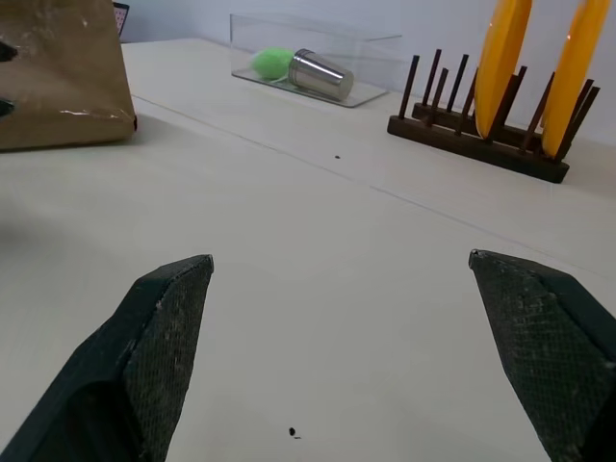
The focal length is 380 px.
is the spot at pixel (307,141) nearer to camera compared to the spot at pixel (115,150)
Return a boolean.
false
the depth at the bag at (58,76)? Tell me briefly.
About 33 cm from the camera.
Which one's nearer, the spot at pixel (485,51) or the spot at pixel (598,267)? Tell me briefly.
Going with the spot at pixel (598,267).
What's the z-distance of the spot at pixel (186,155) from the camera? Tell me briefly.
Around 35 cm.
